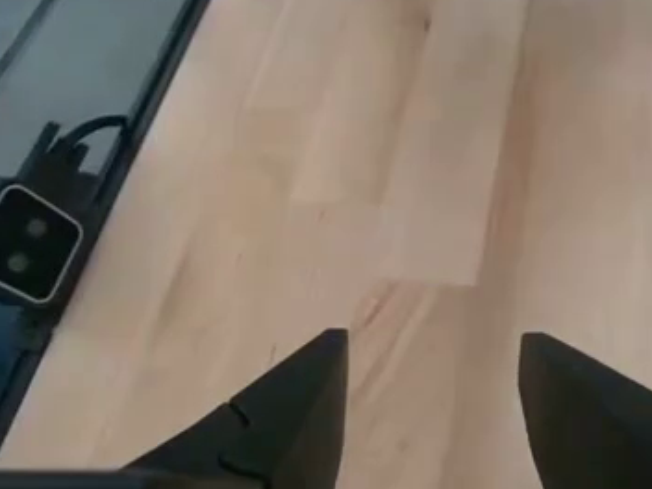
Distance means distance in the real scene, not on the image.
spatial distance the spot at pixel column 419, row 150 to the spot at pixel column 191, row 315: 120 mm
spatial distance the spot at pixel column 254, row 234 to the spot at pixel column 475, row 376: 119 mm
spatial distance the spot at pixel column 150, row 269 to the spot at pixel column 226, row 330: 57 mm
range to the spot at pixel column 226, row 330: 254 mm
